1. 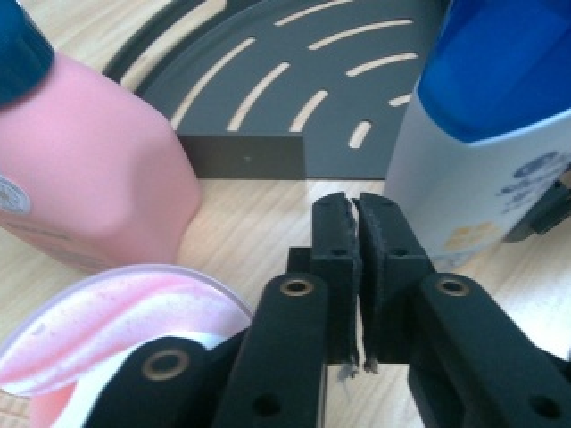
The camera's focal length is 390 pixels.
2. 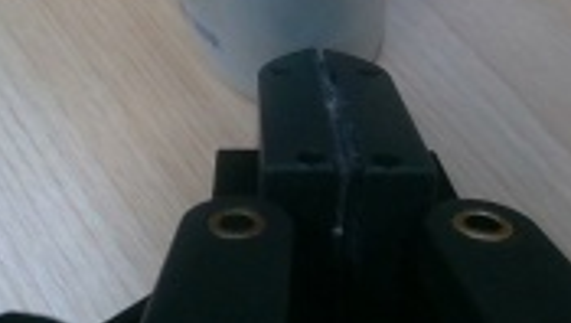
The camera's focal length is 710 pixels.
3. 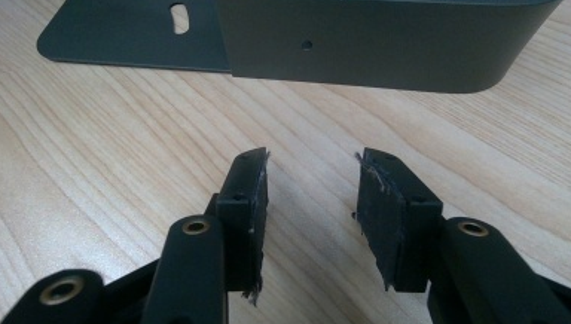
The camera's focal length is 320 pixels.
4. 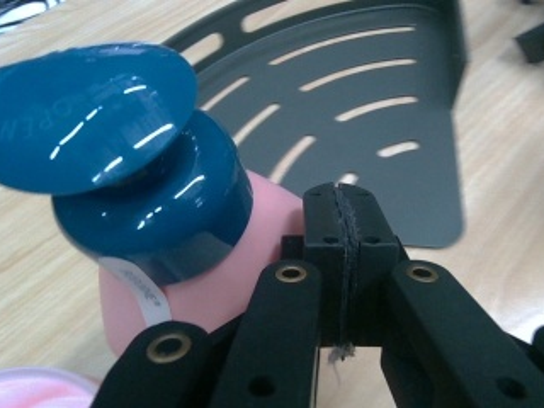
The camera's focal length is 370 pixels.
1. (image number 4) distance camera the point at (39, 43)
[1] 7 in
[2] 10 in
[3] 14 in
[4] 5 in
[3] 14 in
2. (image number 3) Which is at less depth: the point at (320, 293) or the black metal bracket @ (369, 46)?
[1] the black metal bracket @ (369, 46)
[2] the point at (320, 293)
[2] the point at (320, 293)
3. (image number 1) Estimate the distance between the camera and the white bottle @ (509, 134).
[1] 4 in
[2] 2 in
[1] 4 in
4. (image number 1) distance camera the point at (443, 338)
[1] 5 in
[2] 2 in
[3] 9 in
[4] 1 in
[2] 2 in
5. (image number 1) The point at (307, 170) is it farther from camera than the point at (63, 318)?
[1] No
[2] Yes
[2] Yes
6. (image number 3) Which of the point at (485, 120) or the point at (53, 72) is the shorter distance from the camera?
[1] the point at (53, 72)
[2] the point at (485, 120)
[2] the point at (485, 120)
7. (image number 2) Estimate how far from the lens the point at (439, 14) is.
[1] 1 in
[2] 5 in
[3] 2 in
[2] 5 in
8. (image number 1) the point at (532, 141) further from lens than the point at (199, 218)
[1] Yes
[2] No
[2] No
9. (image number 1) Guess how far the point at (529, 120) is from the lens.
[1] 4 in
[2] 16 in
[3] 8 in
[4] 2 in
[1] 4 in
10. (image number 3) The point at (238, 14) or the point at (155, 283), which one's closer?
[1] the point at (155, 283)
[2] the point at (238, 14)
[1] the point at (155, 283)
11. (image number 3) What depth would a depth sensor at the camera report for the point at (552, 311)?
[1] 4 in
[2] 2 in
[2] 2 in
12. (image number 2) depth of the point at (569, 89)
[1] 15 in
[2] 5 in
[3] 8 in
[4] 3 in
[2] 5 in
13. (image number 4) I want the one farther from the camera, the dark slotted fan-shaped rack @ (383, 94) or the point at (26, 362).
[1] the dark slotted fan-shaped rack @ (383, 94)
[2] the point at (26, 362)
[1] the dark slotted fan-shaped rack @ (383, 94)
